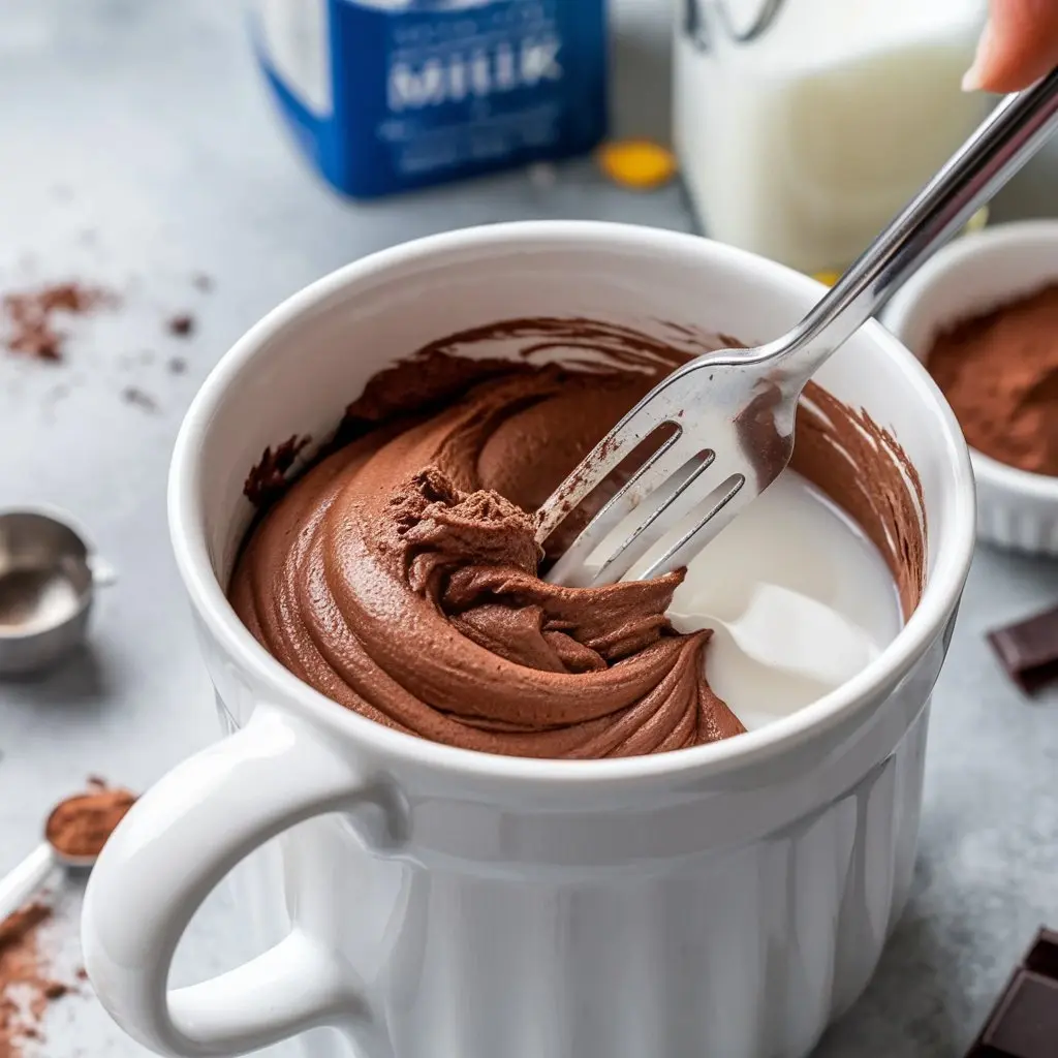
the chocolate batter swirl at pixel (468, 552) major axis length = 8 centimeters.
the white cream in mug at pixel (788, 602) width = 3 centimeters.
